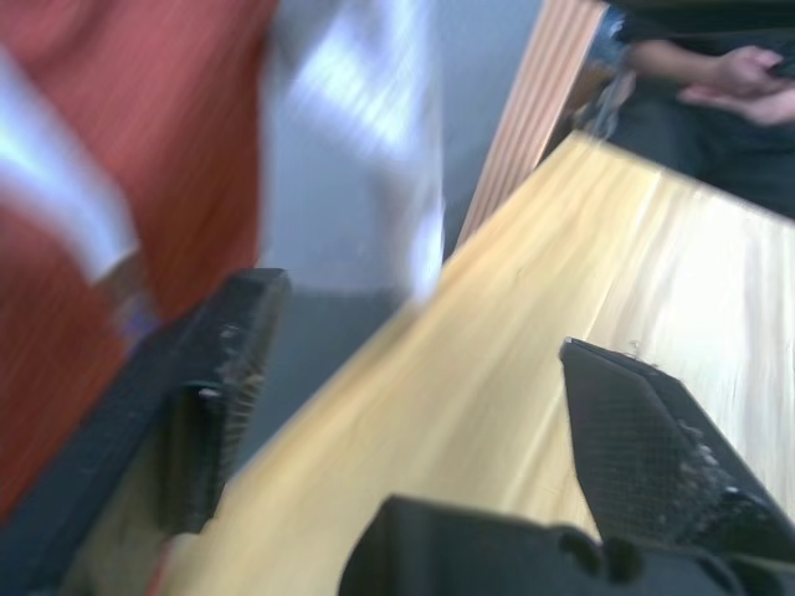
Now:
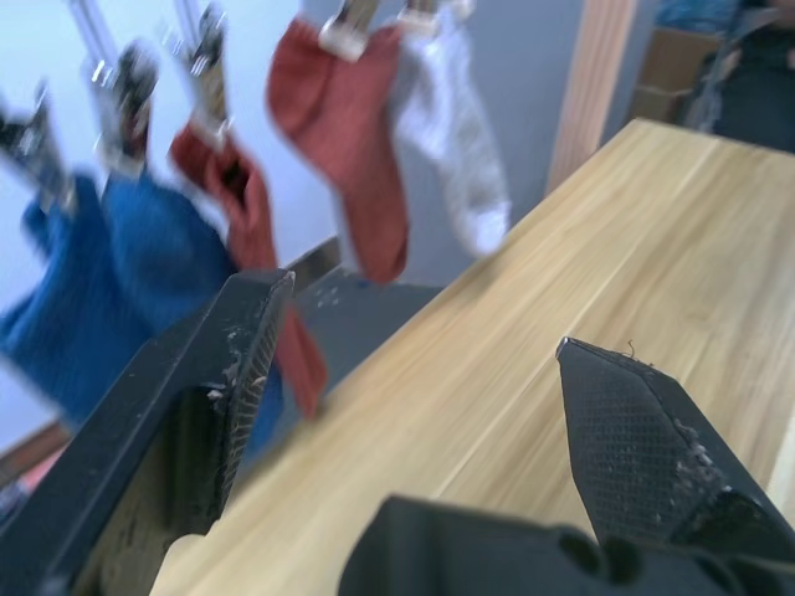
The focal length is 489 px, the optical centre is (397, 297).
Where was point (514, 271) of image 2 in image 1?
[432, 338]
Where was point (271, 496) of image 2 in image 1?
out of view
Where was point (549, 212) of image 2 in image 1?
[479, 249]
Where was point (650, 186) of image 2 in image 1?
[607, 224]
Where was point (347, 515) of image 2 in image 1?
out of view
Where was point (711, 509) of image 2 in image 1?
on the gripper
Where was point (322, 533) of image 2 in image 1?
out of view
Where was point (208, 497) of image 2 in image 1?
on the gripper
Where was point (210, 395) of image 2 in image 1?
on the gripper
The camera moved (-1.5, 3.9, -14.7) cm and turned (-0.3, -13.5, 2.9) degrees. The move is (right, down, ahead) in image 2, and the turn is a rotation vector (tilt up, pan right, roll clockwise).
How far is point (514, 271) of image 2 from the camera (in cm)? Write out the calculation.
Same point in image 1: (432, 338)
Lens distortion: small
Corrected for the turn = (432, 338) rotated by (0.3, 13.5, -2.9) degrees = (554, 332)
Disparity in y = 332 - 271 = 61 px
Pixels from centre = 332 - 297 = 35 px
Depth = (focal length * move down - pixels from centre * move ahead) / disparity = (489 * 3.9 - 35 * (-14.7)) / 61 = (1907.1 - (-514.5)) / 61 = 2421.6 / 61 = 39.7 cm
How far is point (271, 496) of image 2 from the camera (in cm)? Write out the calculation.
Same point in image 1: out of view, so can't triangulate
Depth by eye ≈ 29.1 cm
